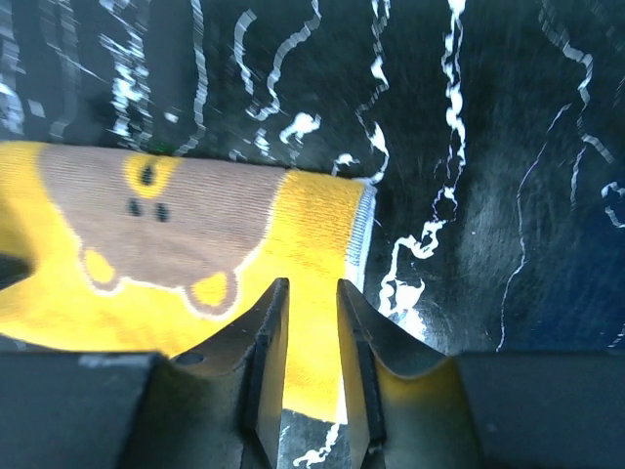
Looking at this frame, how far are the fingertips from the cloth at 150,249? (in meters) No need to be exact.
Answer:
0.12 m
